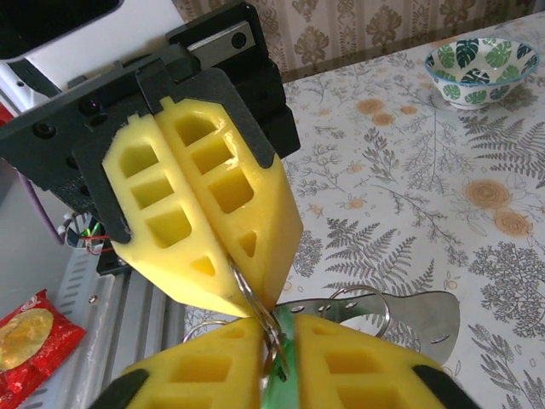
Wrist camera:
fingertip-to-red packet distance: 32.4 centimetres
